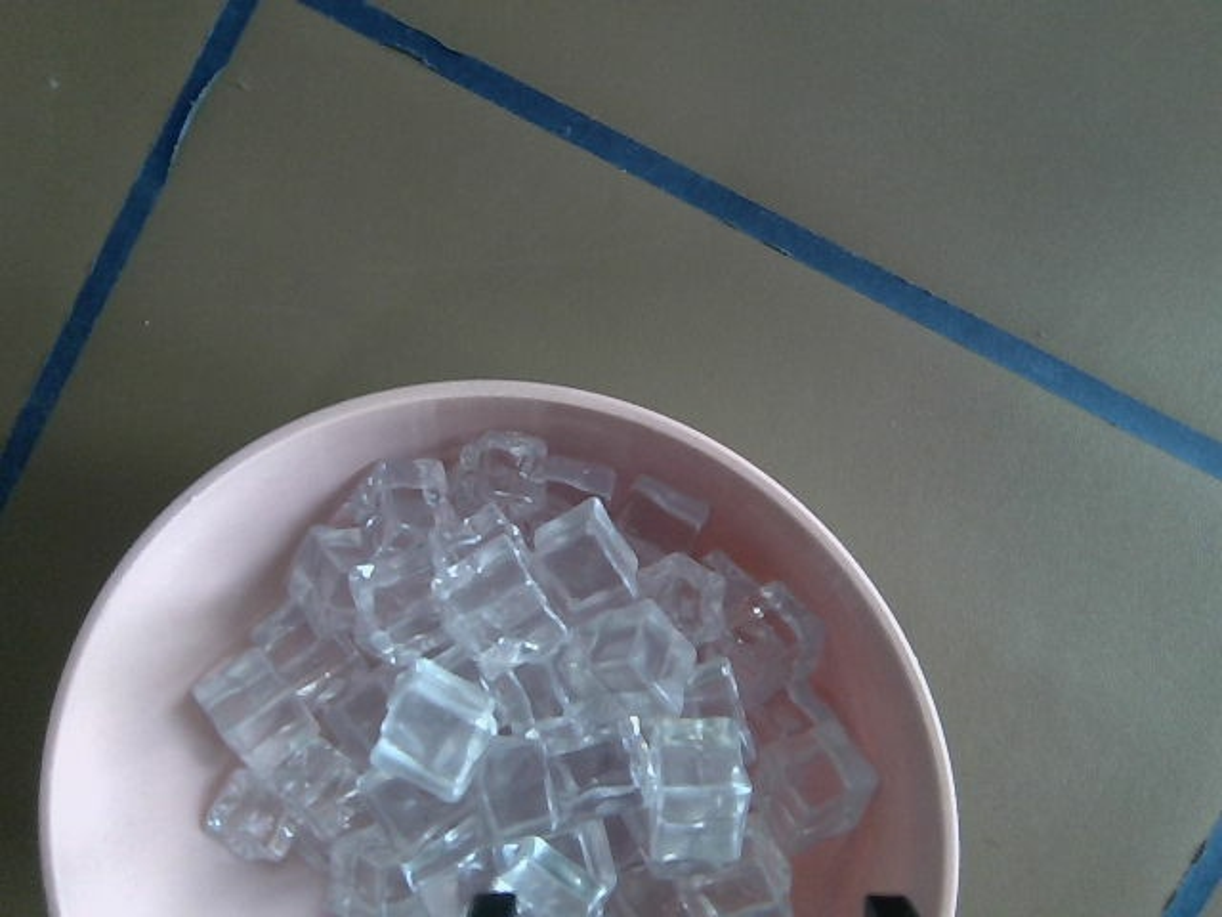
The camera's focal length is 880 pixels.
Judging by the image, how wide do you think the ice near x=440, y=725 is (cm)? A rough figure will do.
2 cm
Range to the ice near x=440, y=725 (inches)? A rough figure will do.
8 in
